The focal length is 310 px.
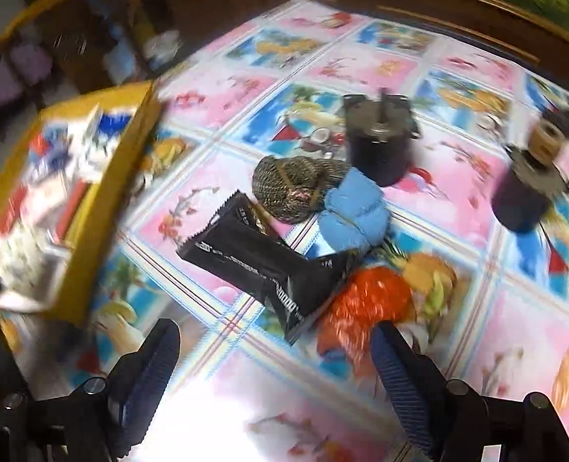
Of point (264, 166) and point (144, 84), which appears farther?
point (144, 84)

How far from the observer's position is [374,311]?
0.18 meters

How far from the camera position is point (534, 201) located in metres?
0.19

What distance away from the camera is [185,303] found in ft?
0.76

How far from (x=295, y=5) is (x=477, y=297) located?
639 millimetres

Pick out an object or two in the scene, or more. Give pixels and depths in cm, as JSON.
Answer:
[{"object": "blue cloth", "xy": [355, 214], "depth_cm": 21.4}, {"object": "orange ball", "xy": [365, 305], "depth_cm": 18.2}, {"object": "packet", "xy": [264, 260], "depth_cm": 19.9}, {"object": "scrubber", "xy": [294, 189], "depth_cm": 23.7}]

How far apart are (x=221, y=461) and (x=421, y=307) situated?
0.586 feet

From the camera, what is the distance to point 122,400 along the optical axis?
0.06 meters

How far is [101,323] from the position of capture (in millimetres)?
231

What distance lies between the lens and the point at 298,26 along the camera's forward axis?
0.49 metres

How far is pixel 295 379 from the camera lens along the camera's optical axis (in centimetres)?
19.3

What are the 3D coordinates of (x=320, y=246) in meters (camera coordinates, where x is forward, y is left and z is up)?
(0.246, -0.029, -0.012)

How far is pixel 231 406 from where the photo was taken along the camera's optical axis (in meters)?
0.19

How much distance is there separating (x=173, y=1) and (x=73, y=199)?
1676 millimetres

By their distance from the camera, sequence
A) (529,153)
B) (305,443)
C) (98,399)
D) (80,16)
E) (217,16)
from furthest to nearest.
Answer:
(217,16) > (80,16) > (529,153) > (305,443) > (98,399)

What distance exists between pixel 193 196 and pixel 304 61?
10.92 inches

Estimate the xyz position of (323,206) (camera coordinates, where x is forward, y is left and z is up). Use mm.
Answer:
(248, -31, 19)

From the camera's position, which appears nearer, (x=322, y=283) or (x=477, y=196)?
(x=322, y=283)
